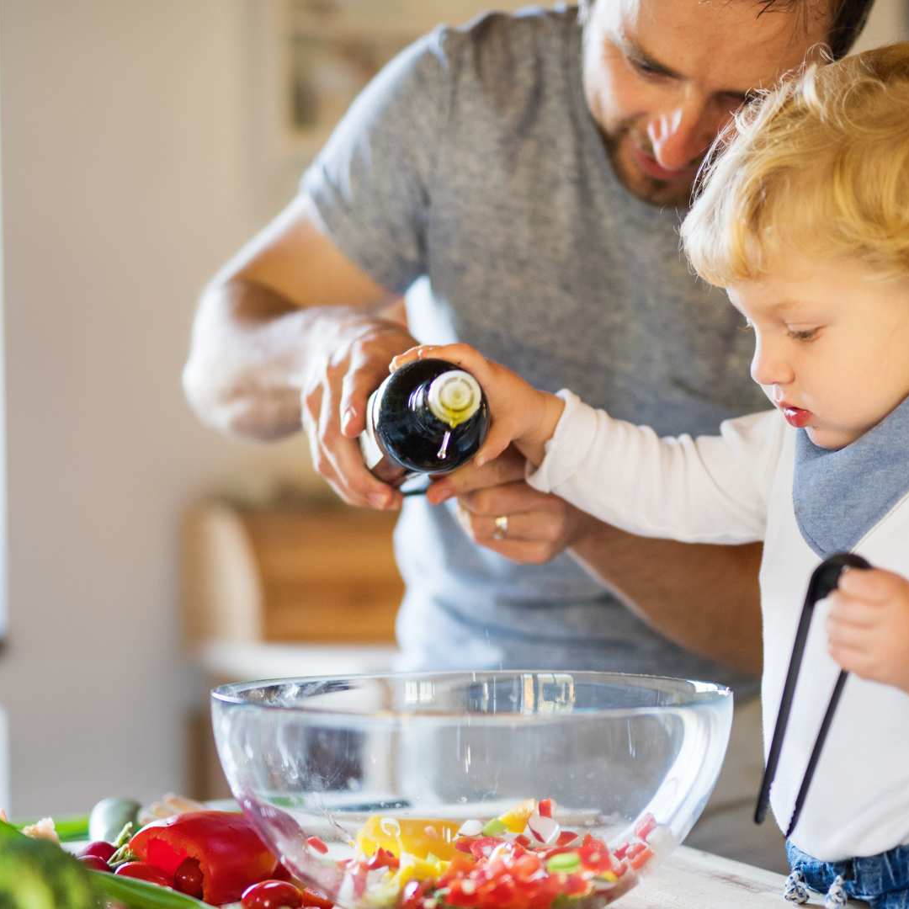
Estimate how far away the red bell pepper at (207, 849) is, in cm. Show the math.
Opposite edges: (133, 855), (275, 855)
Real size ≈ 7.9 cm
Apparent size = 275 - 133 = 142 px
Focal length ≈ 1510 px
Distance = focal length × real size / apparent size = 1510 × 7.9 / 142 = 84.0 cm
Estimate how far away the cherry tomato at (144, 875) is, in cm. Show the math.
Opposite edges: (117, 867), (172, 882)
Real size ≈ 3.1 cm
Apparent size = √((172 - 117)² + (882 - 867)²) = 57 px
Distance = focal length × real size / apparent size = 1510 × 3.1 / 57 = 82.1 cm
